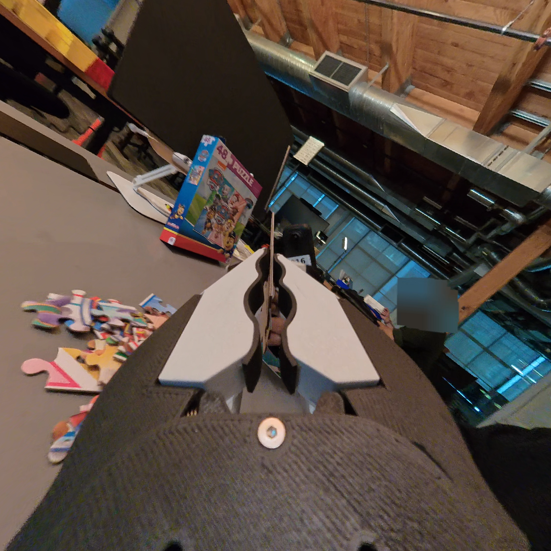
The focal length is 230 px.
Input: I'm trying to figure out how much farther back the white stand seen at (143,190) is than the grey table seen at (74,238). Any idea?
Output: 299 millimetres
Input: How much farther off is pixel (268,130) than the dark panel seen at (190,89)?
Output: 202 millimetres
Input: Order the bright puzzle box seen at (213,199) and pixel (105,35) by distance to the camera: which is closest?
Output: the bright puzzle box seen at (213,199)
Input: what's the gap in depth from pixel (14,505) to pixel (171,91)
Output: 283 millimetres
Input: The bright puzzle box seen at (213,199) from the grey table seen at (74,238), distance?
Output: 245 millimetres
